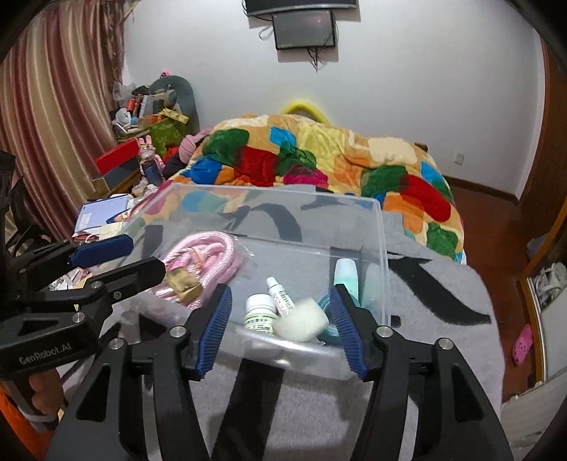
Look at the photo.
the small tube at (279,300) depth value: 188 mm
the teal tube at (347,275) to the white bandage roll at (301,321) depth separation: 64 mm
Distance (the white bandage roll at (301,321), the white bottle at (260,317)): 37 mm
